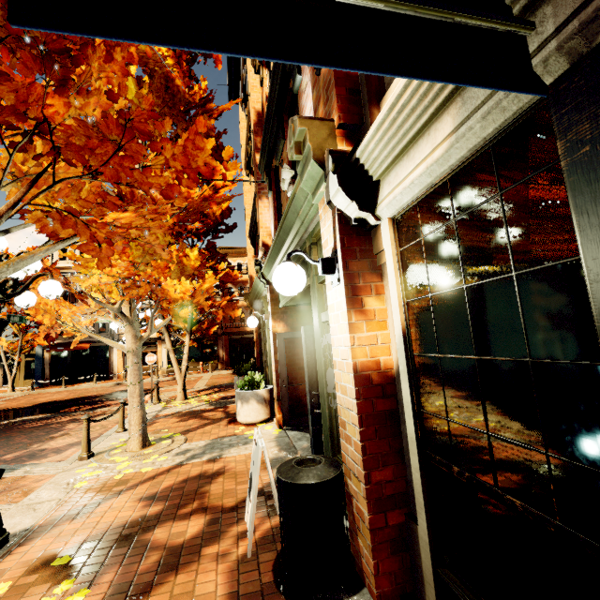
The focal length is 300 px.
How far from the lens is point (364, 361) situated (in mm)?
2551

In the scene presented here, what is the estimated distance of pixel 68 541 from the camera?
3.49m

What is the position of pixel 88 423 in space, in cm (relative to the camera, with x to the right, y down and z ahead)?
(-444, 259, 630)

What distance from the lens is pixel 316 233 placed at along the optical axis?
389cm

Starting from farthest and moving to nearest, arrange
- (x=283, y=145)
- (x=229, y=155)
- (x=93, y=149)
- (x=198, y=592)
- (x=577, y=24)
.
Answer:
1. (x=283, y=145)
2. (x=198, y=592)
3. (x=229, y=155)
4. (x=93, y=149)
5. (x=577, y=24)

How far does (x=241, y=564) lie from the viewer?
2.89 metres

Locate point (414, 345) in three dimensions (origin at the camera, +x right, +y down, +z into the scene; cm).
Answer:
(87, 34, 228)

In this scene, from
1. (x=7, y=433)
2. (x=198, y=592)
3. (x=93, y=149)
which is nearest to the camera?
(x=93, y=149)

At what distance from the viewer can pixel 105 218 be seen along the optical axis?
2742mm

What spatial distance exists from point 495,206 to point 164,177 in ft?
6.36

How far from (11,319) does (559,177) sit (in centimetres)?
2393

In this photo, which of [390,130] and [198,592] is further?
[198,592]

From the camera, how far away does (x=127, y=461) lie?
19.0ft

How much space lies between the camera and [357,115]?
2797mm

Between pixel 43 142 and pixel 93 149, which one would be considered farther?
pixel 43 142

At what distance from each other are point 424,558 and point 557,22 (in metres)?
3.12

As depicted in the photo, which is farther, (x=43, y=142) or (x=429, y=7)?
(x=43, y=142)

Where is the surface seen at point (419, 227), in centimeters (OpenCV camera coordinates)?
(86, -52, 215)

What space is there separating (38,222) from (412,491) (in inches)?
128

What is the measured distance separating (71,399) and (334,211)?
64.5 feet

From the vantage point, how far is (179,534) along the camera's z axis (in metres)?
3.44

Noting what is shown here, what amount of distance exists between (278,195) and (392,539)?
21.2ft

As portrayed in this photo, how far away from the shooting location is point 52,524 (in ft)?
12.7
